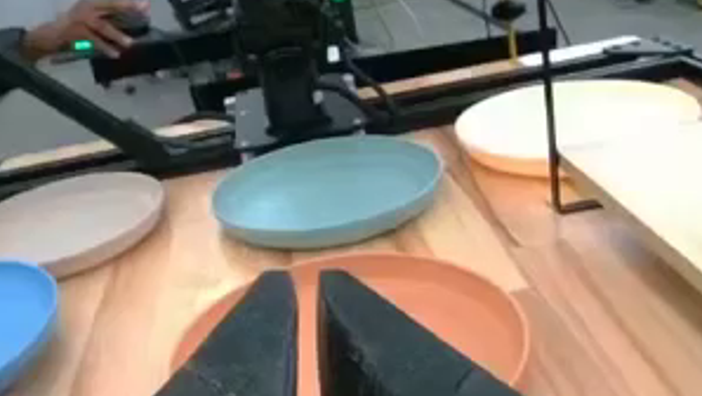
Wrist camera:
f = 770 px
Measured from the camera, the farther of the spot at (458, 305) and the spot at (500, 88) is the spot at (500, 88).
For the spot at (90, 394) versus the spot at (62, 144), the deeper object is the spot at (62, 144).
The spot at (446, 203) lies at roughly 0.57 m from the camera.
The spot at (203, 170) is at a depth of 0.71 m.
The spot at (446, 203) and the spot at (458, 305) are 0.13 m apart.
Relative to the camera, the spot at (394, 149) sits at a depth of 0.64 m.
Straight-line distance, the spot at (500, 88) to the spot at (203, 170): 0.30 m.
